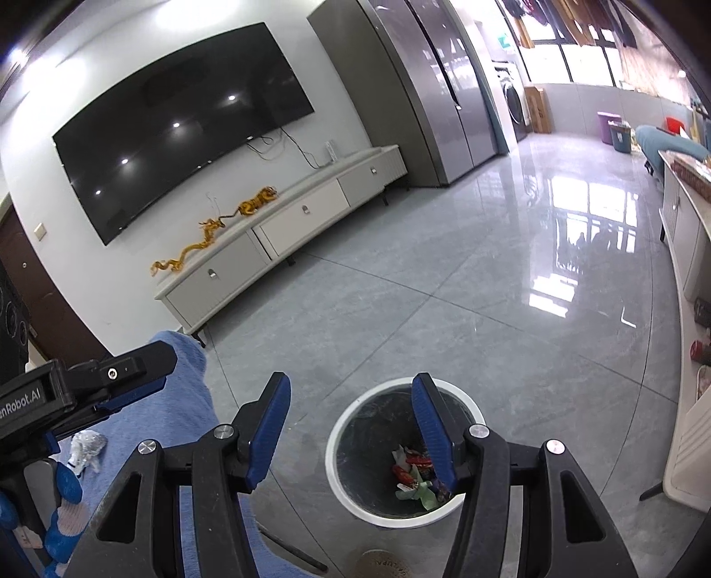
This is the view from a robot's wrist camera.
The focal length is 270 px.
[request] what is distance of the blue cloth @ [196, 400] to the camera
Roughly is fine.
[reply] Approx. 0.41 m
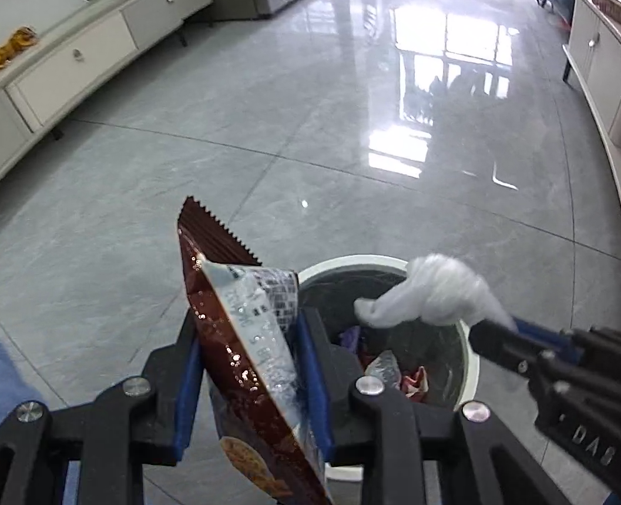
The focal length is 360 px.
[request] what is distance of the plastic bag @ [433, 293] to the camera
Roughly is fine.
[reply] Approx. 0.17 m
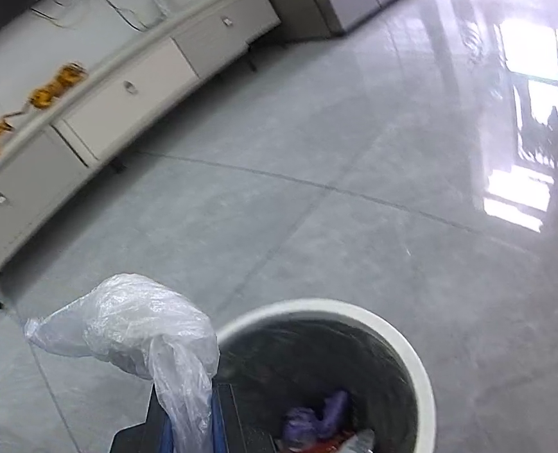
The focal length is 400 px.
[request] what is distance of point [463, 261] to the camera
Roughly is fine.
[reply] Approx. 0.66 m
